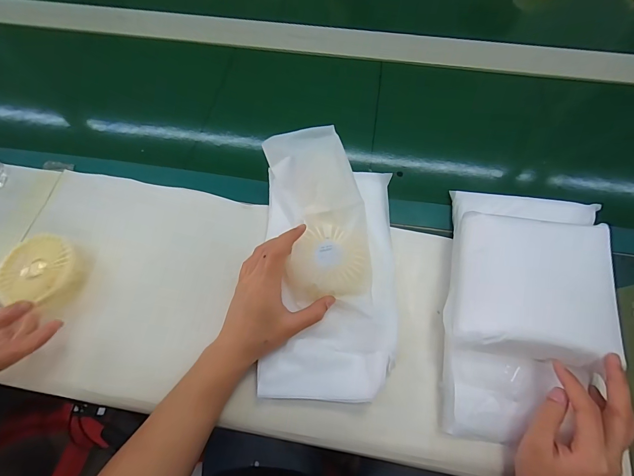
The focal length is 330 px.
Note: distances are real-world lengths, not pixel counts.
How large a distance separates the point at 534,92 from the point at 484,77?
15.3 centimetres

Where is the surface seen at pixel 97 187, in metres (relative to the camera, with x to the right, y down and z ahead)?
(-0.311, -0.071, 0.463)

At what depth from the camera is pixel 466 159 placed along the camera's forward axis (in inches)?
46.87

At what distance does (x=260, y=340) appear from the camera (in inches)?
12.71

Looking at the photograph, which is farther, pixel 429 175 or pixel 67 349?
pixel 429 175

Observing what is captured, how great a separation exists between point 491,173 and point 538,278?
21.1 centimetres

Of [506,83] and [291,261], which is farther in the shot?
[506,83]

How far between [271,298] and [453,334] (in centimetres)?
18.9

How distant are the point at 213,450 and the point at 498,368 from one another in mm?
430

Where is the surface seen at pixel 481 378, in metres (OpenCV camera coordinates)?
(0.164, 0.141, 0.328)

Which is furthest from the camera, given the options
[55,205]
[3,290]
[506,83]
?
[506,83]

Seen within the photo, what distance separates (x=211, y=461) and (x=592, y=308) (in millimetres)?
538

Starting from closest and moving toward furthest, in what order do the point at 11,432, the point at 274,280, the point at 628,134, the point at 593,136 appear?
1. the point at 274,280
2. the point at 11,432
3. the point at 628,134
4. the point at 593,136

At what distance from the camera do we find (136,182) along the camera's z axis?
0.469 m

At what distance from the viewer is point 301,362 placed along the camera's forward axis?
0.344 meters

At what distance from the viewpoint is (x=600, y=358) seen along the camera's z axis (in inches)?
11.58

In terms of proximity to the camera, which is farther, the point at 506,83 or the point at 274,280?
the point at 506,83

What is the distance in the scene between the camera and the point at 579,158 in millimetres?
940

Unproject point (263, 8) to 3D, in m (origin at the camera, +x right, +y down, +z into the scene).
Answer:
(-0.127, -0.541, 0.774)

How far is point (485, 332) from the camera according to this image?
0.317 m

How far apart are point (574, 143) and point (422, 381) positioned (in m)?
0.965

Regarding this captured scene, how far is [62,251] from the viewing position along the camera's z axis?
374 mm

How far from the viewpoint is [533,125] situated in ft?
3.332
